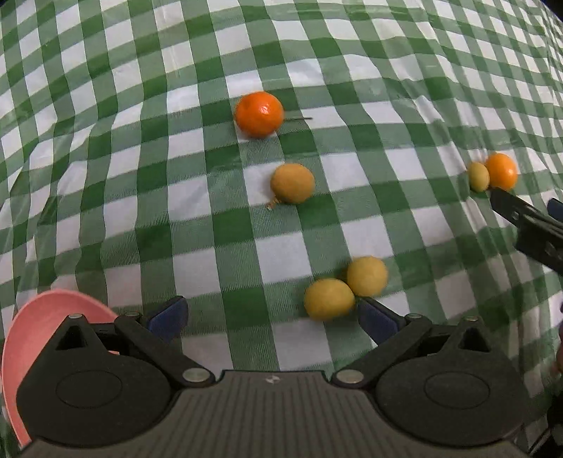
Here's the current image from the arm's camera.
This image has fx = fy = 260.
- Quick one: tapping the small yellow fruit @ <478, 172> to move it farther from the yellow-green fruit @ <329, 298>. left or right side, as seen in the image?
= left
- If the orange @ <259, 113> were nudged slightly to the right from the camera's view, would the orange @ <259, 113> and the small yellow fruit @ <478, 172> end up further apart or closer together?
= closer together
